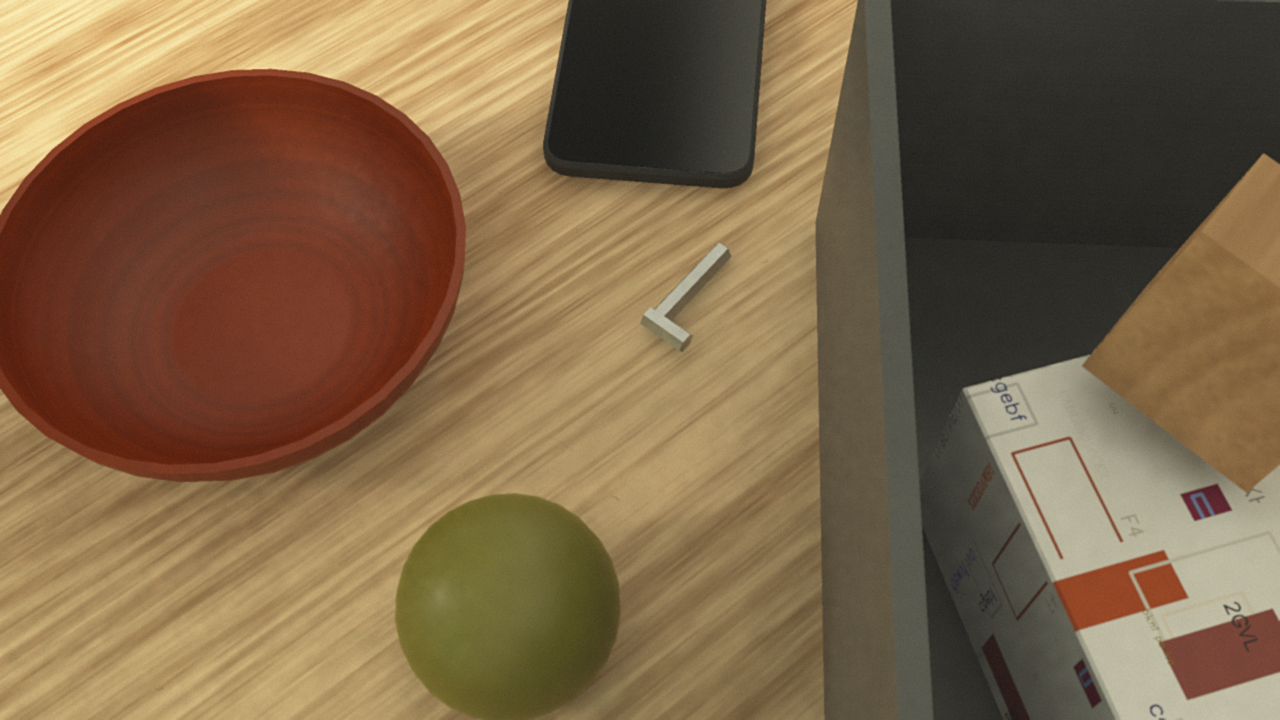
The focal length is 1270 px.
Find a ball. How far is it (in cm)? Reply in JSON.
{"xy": [507, 607], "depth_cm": 32.4}
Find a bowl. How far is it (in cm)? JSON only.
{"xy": [227, 275], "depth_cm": 44.2}
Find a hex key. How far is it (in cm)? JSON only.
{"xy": [682, 297], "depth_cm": 43.3}
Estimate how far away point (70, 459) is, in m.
0.412
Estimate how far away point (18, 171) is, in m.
0.470
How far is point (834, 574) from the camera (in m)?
0.359
